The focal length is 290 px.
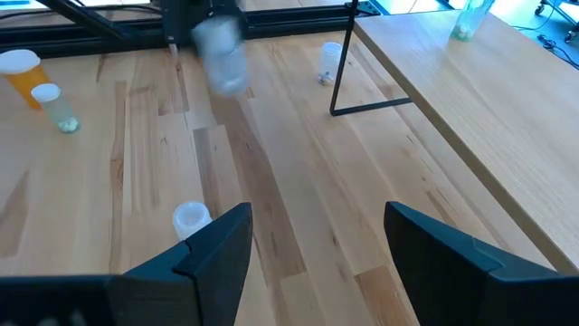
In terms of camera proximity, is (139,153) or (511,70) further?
(139,153)

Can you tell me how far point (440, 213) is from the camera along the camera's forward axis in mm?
357

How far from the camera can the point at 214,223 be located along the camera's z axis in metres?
0.086

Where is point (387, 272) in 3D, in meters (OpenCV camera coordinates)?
(0.098, 0.114, 0.306)

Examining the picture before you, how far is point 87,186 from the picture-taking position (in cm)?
34.1

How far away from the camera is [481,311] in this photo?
0.194 ft

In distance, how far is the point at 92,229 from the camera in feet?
1.015

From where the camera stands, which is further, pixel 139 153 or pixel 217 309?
pixel 139 153

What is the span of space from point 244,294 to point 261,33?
481mm

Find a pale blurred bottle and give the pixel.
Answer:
[222,54]

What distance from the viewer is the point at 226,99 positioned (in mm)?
457

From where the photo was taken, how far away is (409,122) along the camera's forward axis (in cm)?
45.8

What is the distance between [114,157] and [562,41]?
131.11 inches

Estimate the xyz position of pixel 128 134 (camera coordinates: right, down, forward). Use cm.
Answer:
(-22.7, -4.0, 39.7)

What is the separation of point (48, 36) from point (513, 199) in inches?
26.94

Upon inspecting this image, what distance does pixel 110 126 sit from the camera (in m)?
0.404

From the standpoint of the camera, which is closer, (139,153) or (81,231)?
(81,231)

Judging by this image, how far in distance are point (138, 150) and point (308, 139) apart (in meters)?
0.228
